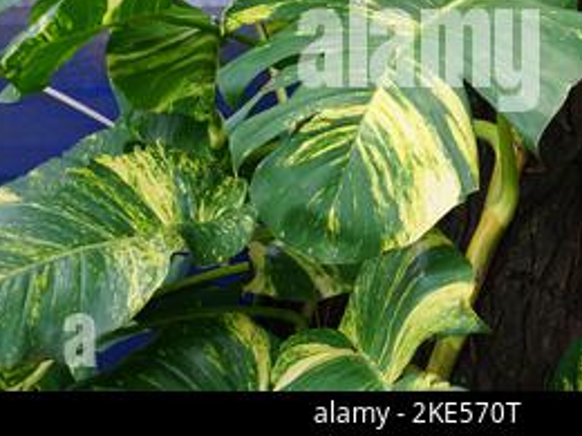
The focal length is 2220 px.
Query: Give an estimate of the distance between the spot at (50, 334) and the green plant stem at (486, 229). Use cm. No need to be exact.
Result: Close to 44 cm.
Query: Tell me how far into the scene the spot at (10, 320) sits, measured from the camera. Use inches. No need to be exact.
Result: The camera is 82 in from the spot at (10, 320).
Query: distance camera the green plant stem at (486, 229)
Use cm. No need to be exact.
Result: 221 cm or so.
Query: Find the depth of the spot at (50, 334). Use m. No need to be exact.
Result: It's roughly 2.07 m from the lens.
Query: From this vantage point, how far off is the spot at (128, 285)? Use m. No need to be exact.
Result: That's 2.10 m.
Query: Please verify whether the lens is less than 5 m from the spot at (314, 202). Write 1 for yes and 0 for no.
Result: 1
